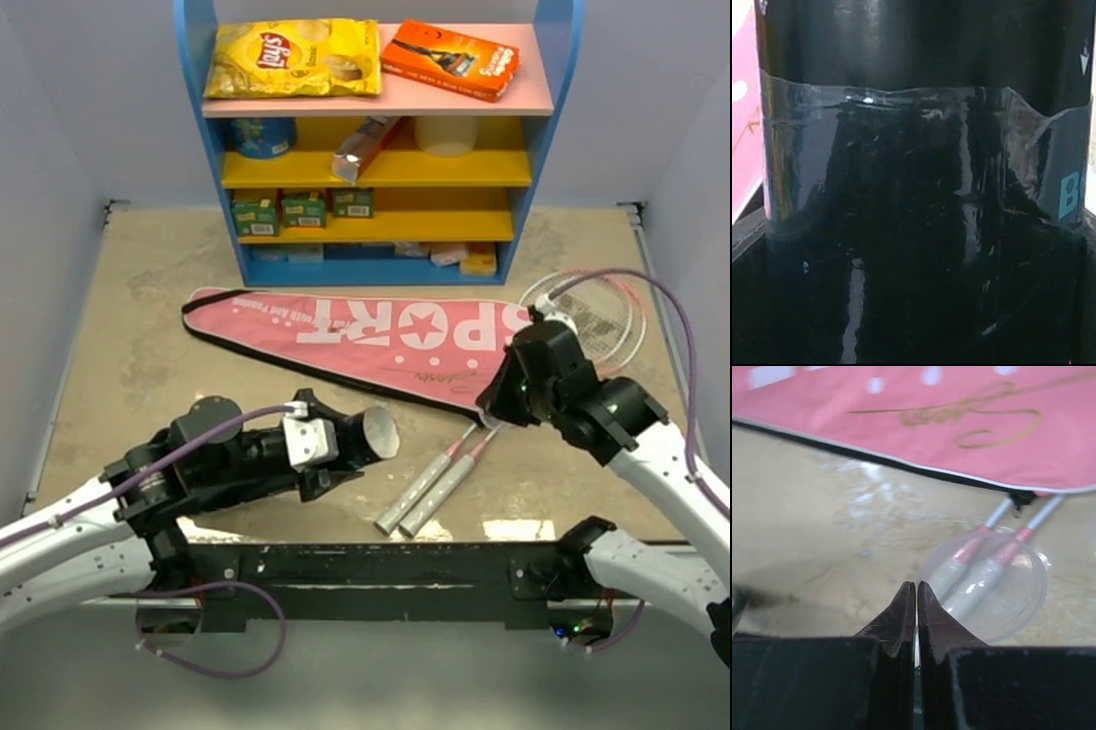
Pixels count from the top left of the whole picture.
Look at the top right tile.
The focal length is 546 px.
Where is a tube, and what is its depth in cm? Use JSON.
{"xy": [923, 103], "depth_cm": 8.1}
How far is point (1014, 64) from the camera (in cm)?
8.4
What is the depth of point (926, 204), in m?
0.085
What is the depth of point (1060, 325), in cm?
10.5
